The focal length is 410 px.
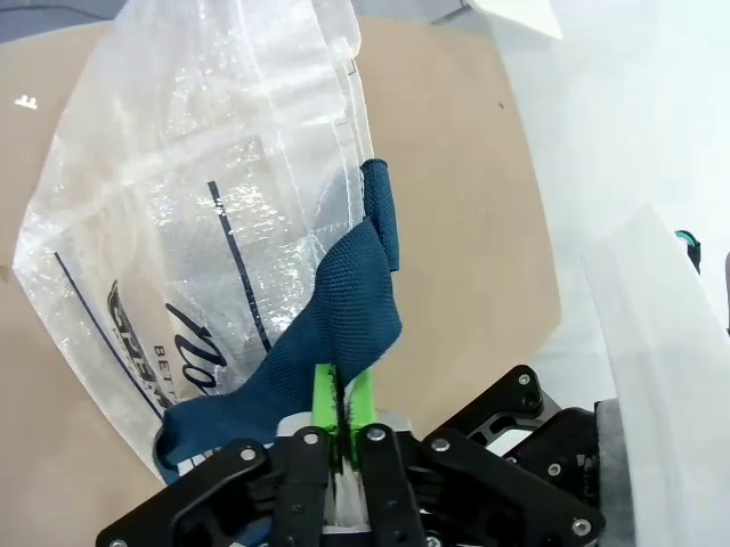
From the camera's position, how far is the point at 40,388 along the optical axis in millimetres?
238

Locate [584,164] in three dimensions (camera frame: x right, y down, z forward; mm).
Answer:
(719, -375, 1184)

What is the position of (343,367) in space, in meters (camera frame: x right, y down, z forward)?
(-0.007, 0.030, 0.140)

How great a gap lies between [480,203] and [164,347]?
489mm

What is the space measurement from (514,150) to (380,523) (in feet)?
2.424

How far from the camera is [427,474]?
9.7 cm

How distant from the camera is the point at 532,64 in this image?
1.195 metres

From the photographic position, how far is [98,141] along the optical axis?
257 mm

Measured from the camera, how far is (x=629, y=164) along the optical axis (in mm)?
1067

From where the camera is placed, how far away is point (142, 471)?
28.5cm

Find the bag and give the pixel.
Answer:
(195, 218)

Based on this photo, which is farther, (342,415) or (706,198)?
(706,198)

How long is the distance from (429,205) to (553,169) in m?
0.976

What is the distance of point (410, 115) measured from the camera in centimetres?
51.4

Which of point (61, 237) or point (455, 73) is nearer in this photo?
point (61, 237)

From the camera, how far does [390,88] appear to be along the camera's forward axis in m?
0.493

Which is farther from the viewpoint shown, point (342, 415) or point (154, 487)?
point (154, 487)

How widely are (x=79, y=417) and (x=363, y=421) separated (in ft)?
0.891
